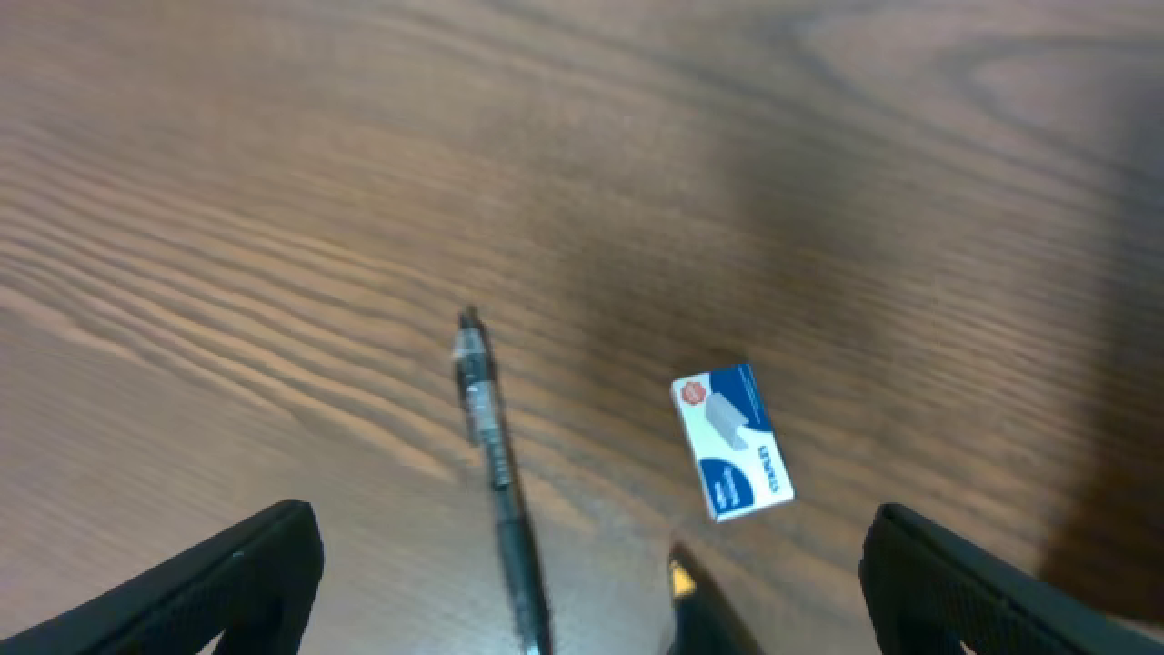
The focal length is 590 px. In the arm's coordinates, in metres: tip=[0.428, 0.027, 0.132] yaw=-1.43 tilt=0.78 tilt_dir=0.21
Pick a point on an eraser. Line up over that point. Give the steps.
Eraser: at (717, 399)
Spot straight below the gripper: (607, 530)
Gap right in the picture ≈ 0.042 m
Gap up in the picture ≈ 0.047 m
Picture right, in the arm's axes = (cos(yaw), sin(yaw)) = (cos(-1.43), sin(-1.43)) = (0.140, -0.990)
Picture up, in the arm's axes = (-sin(yaw), cos(yaw)) = (0.990, 0.140)
Move = gap right * picture right + gap up * picture up = 0.042 * (0.140, -0.990) + 0.047 * (0.990, 0.140) = (0.052, -0.035) m
Target = tip + move = (0.428, 0.027) + (0.052, -0.035) = (0.480, -0.008) m
Length of the move = sqrt(0.052^2 + (-0.035)^2) = 0.063 m
Lined up to begin with (within 0.02 m)? 0.063 >= 0.02, so no
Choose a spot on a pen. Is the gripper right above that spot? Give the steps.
Pen: at (470, 348)
Spot straight below the gripper: (607, 530)
Gap right in the picture ≈ -0.056 m
Gap up in the picture ≈ 0.071 m
Picture right, in the arm's axes = (cos(yaw), sin(yaw)) = (cos(-1.43), sin(-1.43)) = (0.140, -0.990)
Picture up, in the arm's axes = (-sin(yaw), cos(yaw)) = (0.990, 0.140)
Move = gap right * picture right + gap up * picture up = -0.056 * (0.140, -0.990) + 0.071 * (0.990, 0.140) = (0.062, 0.065) m
Target = tip + move = (0.428, 0.027) + (0.062, 0.065) = (0.490, 0.092) m
Length of the move = sqrt(0.062^2 + 0.065^2) = 0.090 m
Lined up (within 0.02 m)? 0.090 >= 0.02, so no
